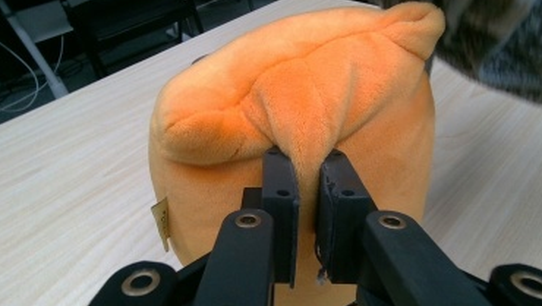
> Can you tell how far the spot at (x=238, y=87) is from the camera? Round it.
12 centimetres
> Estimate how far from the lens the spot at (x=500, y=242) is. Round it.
18 centimetres
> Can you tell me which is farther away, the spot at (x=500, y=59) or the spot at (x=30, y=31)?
the spot at (x=30, y=31)
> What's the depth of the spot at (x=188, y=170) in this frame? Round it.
11 centimetres
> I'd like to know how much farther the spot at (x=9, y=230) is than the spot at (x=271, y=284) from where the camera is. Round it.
17 centimetres
